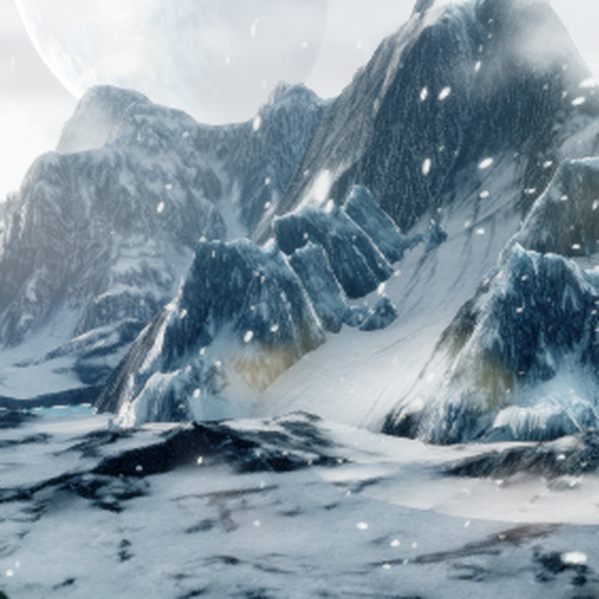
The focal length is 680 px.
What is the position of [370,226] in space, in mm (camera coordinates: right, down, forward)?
(4190, -3912, 39703)

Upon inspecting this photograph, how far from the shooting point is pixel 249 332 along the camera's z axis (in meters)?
28.8

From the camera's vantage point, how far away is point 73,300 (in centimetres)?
6753

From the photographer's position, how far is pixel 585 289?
881 inches

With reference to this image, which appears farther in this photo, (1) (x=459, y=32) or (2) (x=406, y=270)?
(1) (x=459, y=32)

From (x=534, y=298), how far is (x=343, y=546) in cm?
1409

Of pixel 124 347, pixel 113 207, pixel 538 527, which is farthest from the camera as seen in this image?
pixel 113 207

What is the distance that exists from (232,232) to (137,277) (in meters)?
15.4

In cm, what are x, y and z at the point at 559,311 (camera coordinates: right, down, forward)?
(849, 40, 2166)

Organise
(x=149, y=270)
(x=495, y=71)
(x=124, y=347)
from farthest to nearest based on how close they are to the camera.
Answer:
(x=149, y=270) → (x=124, y=347) → (x=495, y=71)

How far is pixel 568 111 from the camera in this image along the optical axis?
40798mm

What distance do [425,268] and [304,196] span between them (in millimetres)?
12822

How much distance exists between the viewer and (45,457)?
16.7 m

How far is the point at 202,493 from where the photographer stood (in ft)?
43.8

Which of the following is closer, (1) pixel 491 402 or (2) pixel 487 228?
(1) pixel 491 402

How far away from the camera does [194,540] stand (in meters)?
11.1

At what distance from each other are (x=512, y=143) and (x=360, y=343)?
796 inches

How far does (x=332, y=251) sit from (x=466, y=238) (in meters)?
7.15

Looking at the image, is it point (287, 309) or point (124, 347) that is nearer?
point (287, 309)

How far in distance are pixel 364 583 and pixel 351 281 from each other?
27.9 metres

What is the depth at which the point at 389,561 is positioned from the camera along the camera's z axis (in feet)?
29.9

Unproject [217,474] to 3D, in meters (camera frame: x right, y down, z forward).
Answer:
(-1.76, 3.85, 14.67)

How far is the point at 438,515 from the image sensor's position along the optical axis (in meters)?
11.5
